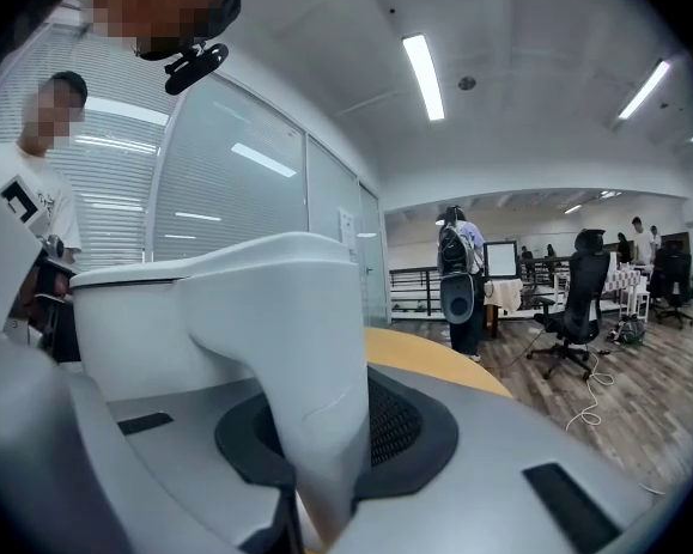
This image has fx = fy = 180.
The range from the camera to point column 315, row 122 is 1.5 m.
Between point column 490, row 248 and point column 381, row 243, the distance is 1.7 m.
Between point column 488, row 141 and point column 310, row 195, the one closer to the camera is point column 310, row 195.
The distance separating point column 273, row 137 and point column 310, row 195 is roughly 0.6 m.
